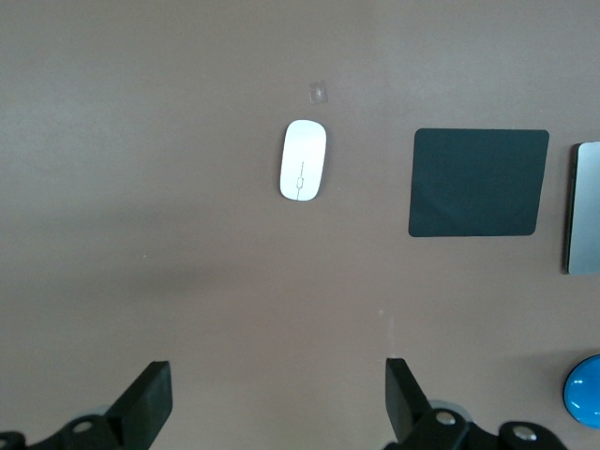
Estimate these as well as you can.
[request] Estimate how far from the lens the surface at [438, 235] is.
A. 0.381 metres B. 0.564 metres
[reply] B
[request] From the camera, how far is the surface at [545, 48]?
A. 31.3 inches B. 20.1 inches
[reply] B
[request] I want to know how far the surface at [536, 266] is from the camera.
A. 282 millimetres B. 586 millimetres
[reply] B
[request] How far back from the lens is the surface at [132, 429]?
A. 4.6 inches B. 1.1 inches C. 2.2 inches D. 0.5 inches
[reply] A
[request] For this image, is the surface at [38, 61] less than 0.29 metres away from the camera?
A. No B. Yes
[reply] A
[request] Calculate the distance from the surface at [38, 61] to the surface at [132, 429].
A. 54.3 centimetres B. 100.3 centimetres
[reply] A
